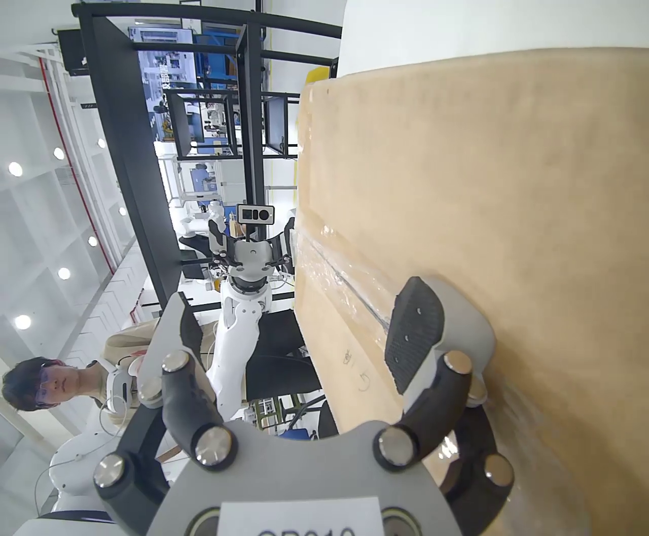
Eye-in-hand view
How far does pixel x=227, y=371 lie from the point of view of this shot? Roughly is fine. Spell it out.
Twenty-one inches
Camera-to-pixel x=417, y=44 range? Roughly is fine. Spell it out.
Eleven inches
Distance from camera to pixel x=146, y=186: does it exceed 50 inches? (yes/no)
No
